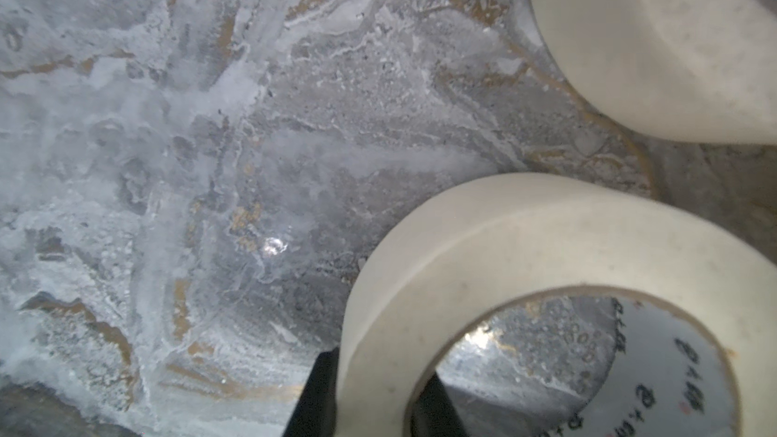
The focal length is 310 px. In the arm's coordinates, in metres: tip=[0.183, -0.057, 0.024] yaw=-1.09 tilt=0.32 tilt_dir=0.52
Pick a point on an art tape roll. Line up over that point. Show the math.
Art tape roll: pixel (663, 39)
Spot straight below the gripper: (376, 373)
Error right in the picture ≈ 0.058 m
Error up in the picture ≈ 0.084 m
Picture right, in the arm's axes = (cos(yaw), sin(yaw)) = (cos(-1.09), sin(-1.09)) = (0.462, -0.887)
Picture up, in the arm's axes = (-sin(yaw), cos(yaw)) = (0.887, 0.462)
Move = error right × picture right + error up × picture up = 0.058 × (0.462, -0.887) + 0.084 × (0.887, 0.462) = (0.101, -0.013) m
New position = tip + move = (0.183, -0.057) + (0.101, -0.013) = (0.284, -0.070) m
Distance to move = √(0.101² + (-0.013)²) = 0.102 m
Lined up before the move (within 0.02 m)? 0.102 ≥ 0.02, so no
